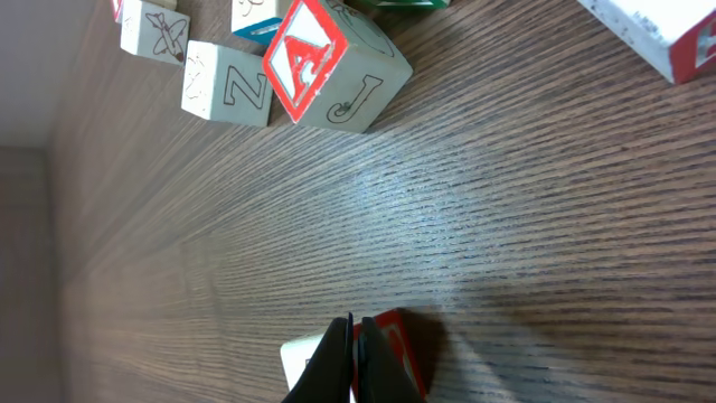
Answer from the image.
Question: Depth of point [481, 191] from the viewer? A rough figure will do.
Answer: The camera is 10 centimeters from point [481, 191].

Question: the depth at the cube at [313, 56]? A rough figure will do.
Answer: I'd estimate 10 centimeters.

Question: I need to know: is point [688, 85] over 3 centimeters from the camera? True or false?
Answer: true

Question: What is the distance between the camera and point [356, 122]? A rough figure will do.
Answer: Roughly 12 centimeters.

Question: How far into the scene is point [110, 197], counting from the camera? A rough figure will do.
Answer: 37 centimeters.

Question: Say the depth of point [113, 265]. A rough figure will do.
Answer: Looks like 37 centimeters.

